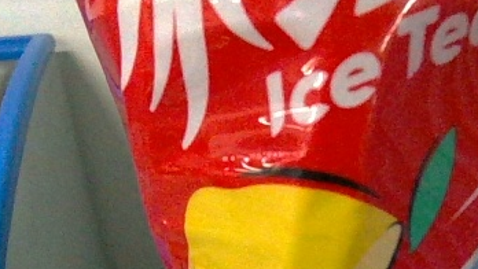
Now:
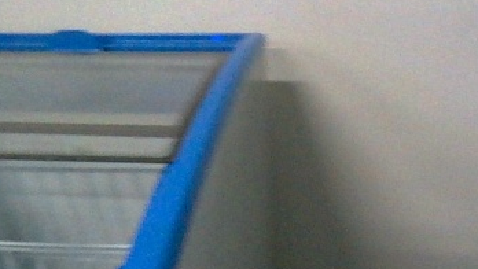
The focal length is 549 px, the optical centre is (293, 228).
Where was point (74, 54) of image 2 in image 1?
out of view
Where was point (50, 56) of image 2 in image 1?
out of view
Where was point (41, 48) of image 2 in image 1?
out of view
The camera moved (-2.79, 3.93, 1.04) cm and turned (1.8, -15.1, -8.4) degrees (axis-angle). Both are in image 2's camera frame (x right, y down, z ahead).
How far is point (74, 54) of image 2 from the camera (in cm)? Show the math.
In image 1: out of view, so can't triangulate
Depth by eye ~ 74.9 cm
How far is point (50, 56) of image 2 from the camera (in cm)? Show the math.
In image 1: out of view, so can't triangulate
Depth by eye ~ 74.4 cm
